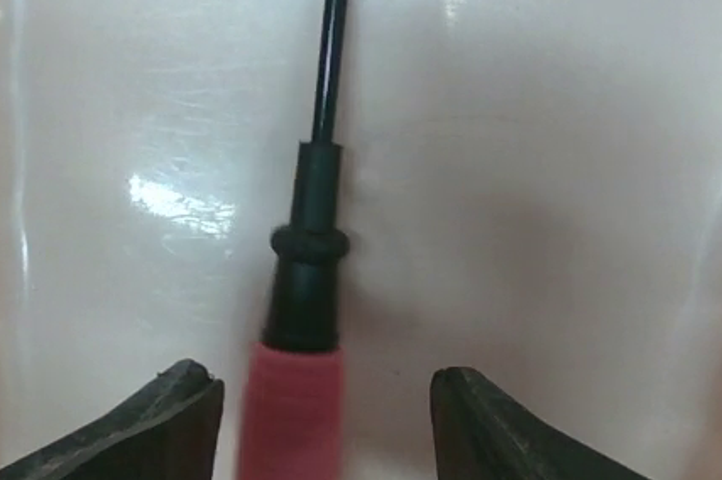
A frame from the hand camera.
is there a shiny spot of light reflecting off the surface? yes, there's a bright glare on the left side of the surface.
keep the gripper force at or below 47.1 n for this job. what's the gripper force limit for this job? 47.1 n
Is the screwdriver at (308, 264) positioned less than 0.4 inches from the arm's fingertips? (Y/N) N
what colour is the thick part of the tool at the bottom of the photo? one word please red
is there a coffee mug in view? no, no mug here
